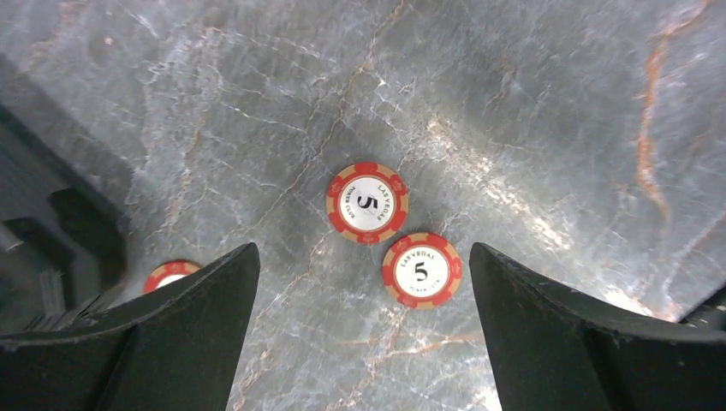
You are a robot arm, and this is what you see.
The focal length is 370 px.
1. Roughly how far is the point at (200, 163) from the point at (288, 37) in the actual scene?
0.073 m
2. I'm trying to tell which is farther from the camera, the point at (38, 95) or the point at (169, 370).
the point at (38, 95)
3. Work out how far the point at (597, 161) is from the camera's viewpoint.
0.176 m
